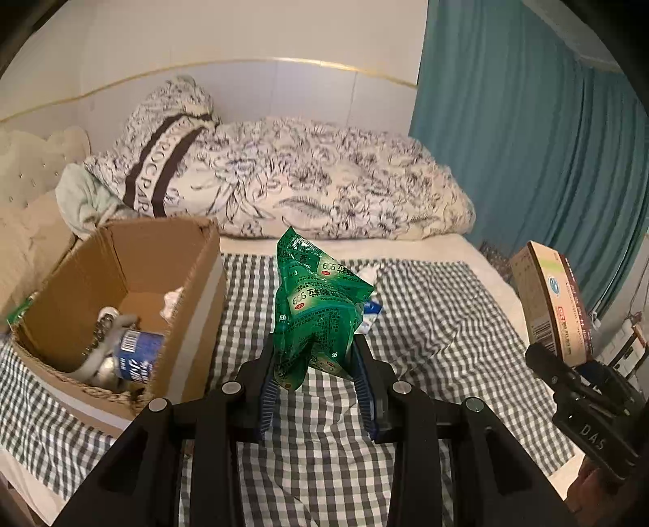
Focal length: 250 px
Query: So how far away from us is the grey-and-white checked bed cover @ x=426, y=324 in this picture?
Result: 42 cm
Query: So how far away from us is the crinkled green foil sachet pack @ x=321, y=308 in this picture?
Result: 11 cm
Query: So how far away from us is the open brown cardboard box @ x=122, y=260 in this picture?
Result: 35 cm
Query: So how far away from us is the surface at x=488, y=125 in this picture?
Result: 106 cm
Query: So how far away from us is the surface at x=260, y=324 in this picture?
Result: 38 cm
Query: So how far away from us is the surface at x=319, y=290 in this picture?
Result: 12 cm
